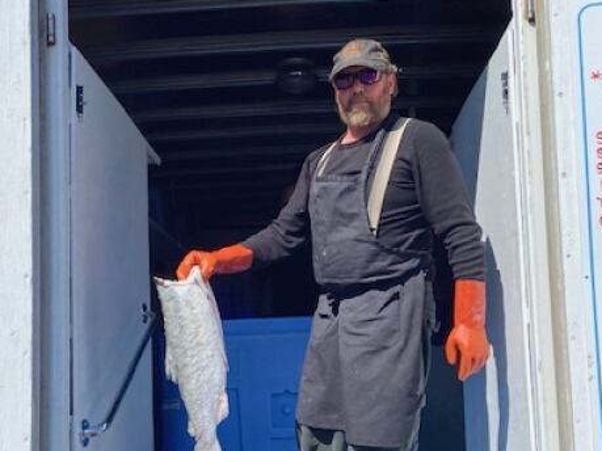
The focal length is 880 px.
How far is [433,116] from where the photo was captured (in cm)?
532

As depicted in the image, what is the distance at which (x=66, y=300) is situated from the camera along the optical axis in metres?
2.80

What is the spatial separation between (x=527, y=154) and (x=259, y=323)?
1.70 m

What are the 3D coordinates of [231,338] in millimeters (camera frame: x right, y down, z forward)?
(-314, 511, 3972)

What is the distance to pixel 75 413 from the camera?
286 cm

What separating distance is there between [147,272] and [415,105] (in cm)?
192

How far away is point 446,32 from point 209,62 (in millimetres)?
1197

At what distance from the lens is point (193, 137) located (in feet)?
17.4

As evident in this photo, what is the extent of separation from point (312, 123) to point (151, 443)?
221cm

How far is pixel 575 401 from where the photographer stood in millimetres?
2495

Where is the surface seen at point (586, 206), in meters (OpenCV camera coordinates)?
(0.82, -0.05, 2.54)

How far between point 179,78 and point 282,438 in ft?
6.31

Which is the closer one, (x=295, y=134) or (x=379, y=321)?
(x=379, y=321)

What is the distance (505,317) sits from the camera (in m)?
3.03

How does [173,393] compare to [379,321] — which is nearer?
[379,321]

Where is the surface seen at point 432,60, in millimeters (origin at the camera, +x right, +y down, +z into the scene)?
(681, -855, 4622)

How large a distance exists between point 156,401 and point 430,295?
1613 millimetres

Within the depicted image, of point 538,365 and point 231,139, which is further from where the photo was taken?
point 231,139

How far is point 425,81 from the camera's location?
4.85 metres

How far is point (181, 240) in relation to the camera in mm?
6547

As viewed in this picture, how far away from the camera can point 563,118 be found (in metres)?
2.59

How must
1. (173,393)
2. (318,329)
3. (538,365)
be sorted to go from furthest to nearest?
1. (173,393)
2. (318,329)
3. (538,365)

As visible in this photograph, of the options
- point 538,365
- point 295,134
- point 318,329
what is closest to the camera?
point 538,365
